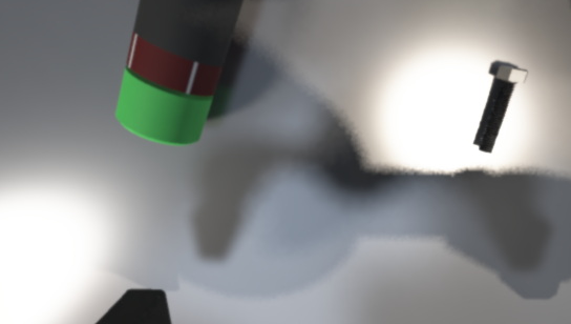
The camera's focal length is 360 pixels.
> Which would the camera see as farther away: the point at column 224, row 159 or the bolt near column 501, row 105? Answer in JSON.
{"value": "point at column 224, row 159"}
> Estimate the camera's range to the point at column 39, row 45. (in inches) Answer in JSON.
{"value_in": 4.0}
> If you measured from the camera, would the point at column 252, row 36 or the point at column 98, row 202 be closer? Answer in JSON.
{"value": "point at column 252, row 36"}
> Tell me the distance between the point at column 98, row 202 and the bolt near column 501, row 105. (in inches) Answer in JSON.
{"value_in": 4.5}
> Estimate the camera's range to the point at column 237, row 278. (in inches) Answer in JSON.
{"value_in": 4.5}
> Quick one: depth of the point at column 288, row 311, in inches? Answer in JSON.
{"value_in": 4.6}
